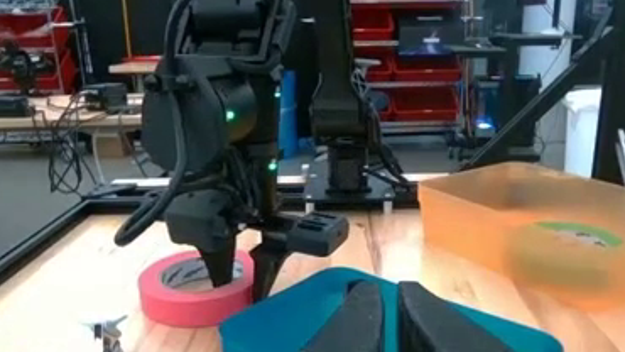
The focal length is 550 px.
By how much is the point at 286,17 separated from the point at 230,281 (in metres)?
0.231

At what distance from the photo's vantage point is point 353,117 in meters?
0.703

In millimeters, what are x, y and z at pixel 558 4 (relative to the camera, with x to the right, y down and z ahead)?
(1604, -1115, 3549)

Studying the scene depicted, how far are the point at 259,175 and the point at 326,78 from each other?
0.282 metres

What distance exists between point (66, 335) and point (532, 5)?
379.5 centimetres

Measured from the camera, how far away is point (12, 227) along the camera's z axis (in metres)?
3.113

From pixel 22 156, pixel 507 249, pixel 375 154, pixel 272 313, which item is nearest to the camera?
pixel 272 313

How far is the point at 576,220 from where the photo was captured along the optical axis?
635 mm

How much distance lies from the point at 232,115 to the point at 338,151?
0.388m

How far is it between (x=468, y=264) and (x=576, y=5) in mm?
3631

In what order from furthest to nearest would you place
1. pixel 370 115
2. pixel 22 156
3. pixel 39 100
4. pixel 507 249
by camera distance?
pixel 22 156 > pixel 39 100 > pixel 370 115 > pixel 507 249

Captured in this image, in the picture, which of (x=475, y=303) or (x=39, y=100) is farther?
(x=39, y=100)

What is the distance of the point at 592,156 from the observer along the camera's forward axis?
0.779 meters

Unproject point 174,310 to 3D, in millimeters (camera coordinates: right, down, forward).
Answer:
(-118, 116, 471)

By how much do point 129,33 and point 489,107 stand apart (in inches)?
113.54

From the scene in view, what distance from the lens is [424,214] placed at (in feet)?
2.093

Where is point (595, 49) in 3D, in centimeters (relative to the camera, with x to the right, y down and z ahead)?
(36.9, -16.4, 70.3)

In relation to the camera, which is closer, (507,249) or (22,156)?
(507,249)

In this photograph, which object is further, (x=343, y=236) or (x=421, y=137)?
(x=421, y=137)

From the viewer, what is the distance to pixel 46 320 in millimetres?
496

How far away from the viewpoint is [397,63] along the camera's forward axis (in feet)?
13.854

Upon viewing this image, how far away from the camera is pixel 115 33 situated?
179.45 inches

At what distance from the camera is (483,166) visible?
0.712m
